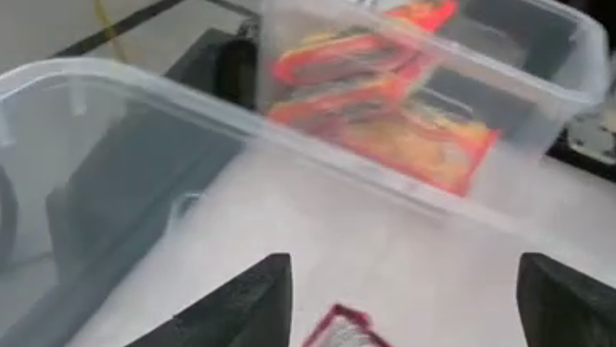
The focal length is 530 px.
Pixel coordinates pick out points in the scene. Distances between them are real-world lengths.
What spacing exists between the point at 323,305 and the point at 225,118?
0.160m

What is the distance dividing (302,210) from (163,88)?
18.6cm

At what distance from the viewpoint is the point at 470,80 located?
1.127ft

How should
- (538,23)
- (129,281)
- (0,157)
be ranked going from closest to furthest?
(0,157) → (129,281) → (538,23)

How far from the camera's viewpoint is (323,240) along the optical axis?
37.3 cm

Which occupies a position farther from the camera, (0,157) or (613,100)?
(613,100)

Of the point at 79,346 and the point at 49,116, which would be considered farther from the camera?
the point at 79,346

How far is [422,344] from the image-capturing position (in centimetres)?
32.2

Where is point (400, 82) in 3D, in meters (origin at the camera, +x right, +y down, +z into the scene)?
(0.068, -0.066, 0.383)

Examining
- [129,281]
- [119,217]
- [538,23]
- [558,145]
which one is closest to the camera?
[119,217]

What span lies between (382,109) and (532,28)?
0.160 meters

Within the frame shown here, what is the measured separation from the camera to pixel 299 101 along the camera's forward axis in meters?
0.431

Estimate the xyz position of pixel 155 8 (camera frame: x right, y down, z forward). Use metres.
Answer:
(-0.638, -0.697, 2.330)

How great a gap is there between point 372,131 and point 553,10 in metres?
0.188

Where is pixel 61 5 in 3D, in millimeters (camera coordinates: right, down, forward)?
(-964, -659, 2193)

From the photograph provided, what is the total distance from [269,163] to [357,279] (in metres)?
0.123

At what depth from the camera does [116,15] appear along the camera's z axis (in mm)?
2228

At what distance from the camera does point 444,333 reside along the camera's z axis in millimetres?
332

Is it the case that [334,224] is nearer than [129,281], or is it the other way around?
[129,281]

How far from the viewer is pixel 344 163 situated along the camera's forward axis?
0.213 m

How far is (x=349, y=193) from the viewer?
416mm

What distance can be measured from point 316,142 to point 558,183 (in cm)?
36.1

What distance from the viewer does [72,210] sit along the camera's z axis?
257 mm
